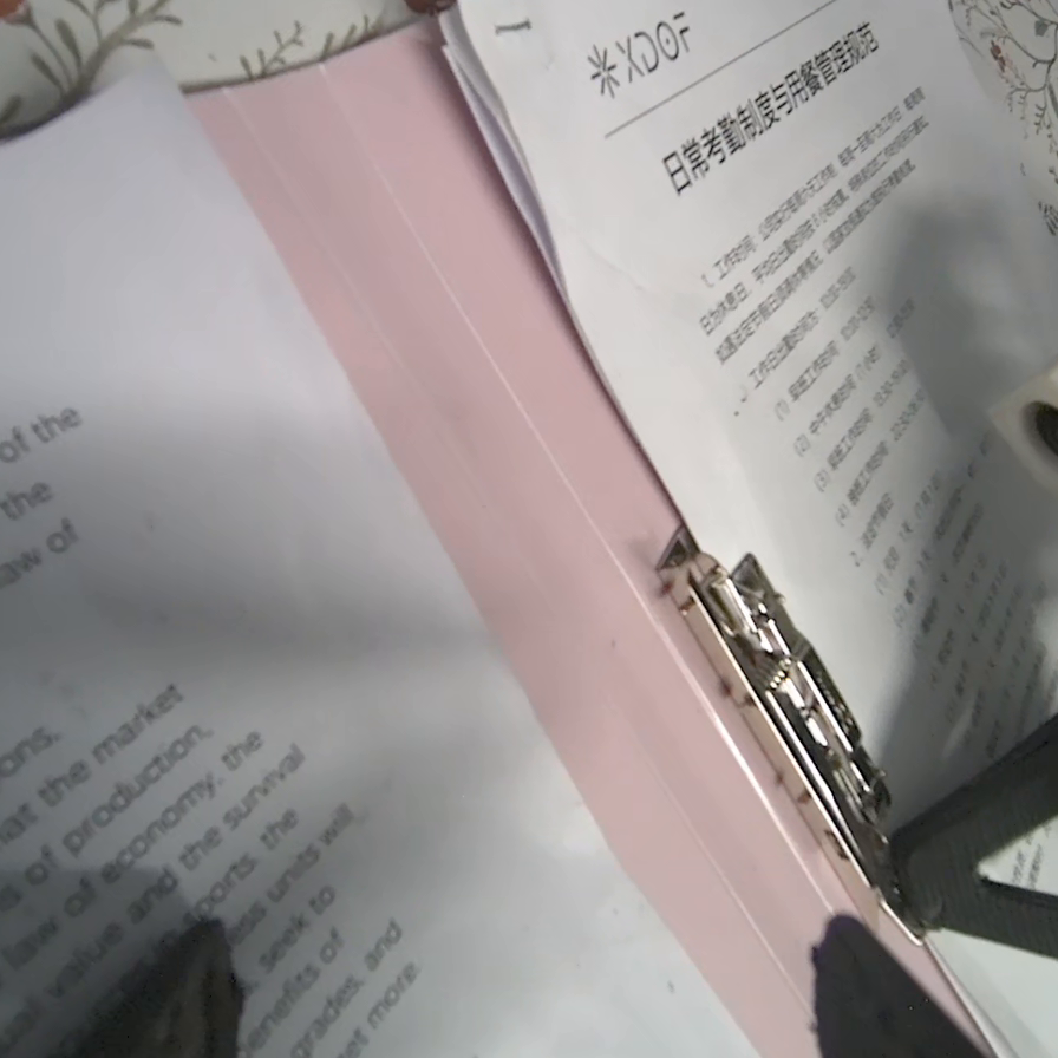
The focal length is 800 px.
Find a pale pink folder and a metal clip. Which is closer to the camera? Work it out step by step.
Pale pink folder: pixel (350, 143), depth: about 13.5 cm
Metal clip: pixel (727, 601), depth: about 16.3 cm
Comparison: 13.5 < 16.3
Closer: pale pink folder
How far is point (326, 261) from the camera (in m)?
0.13
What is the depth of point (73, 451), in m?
0.10
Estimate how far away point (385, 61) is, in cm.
14.4
